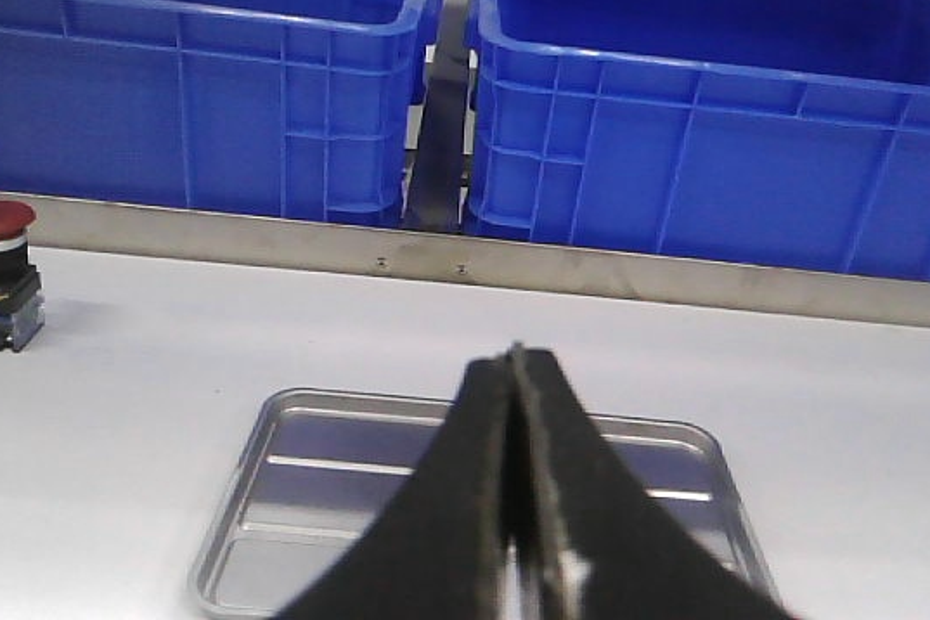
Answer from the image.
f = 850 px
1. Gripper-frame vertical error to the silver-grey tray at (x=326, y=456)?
Down 19.8 cm
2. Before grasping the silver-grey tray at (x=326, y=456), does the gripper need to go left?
Yes
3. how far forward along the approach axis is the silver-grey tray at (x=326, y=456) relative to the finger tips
24.4 cm
